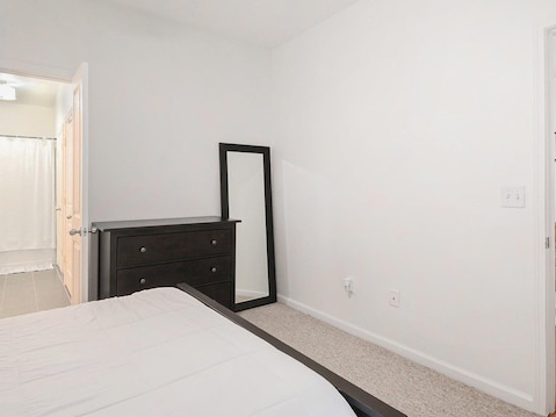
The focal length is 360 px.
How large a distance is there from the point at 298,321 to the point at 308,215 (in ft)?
3.31

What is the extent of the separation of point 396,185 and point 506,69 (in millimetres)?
990

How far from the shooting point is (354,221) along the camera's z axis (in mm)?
3039

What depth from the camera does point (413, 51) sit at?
2529 millimetres

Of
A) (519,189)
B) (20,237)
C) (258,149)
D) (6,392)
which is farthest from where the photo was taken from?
(20,237)

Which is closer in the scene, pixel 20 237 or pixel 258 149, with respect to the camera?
pixel 258 149

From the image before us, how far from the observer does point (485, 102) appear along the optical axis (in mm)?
2165

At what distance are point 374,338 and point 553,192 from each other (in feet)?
5.36

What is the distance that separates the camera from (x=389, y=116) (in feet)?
8.94

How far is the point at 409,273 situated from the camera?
263cm

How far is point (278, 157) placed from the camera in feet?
12.7

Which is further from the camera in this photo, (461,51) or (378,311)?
(378,311)

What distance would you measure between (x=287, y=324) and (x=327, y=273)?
1.96ft

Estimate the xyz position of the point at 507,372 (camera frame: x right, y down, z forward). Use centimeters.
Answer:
(134, 96, 210)

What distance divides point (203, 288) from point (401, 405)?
5.56 ft

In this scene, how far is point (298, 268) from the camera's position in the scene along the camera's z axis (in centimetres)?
368

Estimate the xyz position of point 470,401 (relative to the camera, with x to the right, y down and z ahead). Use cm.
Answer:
(112, 112, 209)

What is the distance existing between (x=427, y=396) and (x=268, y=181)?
2.47 meters

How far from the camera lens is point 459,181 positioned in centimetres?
232

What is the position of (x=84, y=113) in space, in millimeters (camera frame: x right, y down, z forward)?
(-1318, -648, 2398)

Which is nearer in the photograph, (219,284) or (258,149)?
(219,284)

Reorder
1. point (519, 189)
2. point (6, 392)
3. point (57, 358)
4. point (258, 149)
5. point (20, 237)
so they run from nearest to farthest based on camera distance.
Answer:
point (6, 392), point (57, 358), point (519, 189), point (258, 149), point (20, 237)

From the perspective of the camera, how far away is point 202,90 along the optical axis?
11.4ft
